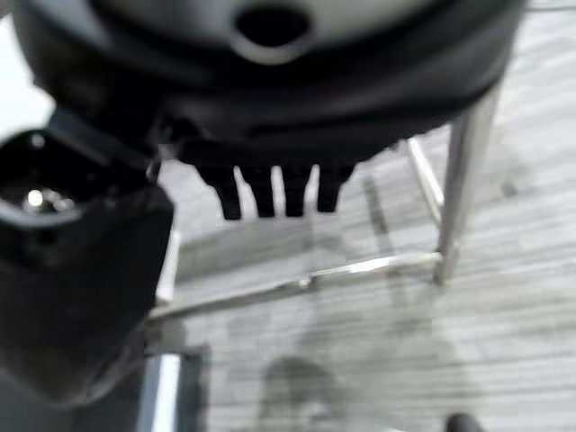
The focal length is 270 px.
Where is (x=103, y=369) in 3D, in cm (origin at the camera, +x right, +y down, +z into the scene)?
(-4.7, 3.7, 7.0)

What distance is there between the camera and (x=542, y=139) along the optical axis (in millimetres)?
634

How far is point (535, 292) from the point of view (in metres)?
0.52

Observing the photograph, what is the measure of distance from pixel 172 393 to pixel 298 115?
85.8 cm

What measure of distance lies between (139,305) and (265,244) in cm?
90.9

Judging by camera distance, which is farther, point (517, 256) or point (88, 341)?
point (517, 256)

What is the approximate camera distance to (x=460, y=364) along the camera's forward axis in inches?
21.11

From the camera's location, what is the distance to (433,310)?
1.973ft

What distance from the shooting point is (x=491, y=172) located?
0.66 m

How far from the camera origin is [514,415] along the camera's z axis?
0.46 meters

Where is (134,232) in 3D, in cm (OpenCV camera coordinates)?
(-3.5, 0.2, 6.3)

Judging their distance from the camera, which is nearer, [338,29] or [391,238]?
[338,29]

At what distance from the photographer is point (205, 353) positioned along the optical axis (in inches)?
34.71

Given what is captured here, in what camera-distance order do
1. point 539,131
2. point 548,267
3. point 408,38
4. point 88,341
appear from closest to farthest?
point 408,38
point 88,341
point 548,267
point 539,131

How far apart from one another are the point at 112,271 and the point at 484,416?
0.67 metres

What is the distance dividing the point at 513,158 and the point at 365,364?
1.977ft

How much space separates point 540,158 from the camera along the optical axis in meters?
0.62

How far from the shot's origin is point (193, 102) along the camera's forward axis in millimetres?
48

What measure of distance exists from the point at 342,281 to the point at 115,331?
721 mm

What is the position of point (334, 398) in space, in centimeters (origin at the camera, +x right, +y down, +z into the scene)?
(11.1, 39.9, 62.6)

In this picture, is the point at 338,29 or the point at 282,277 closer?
the point at 338,29

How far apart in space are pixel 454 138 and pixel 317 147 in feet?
1.21

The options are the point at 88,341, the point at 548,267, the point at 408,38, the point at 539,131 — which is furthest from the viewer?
the point at 539,131
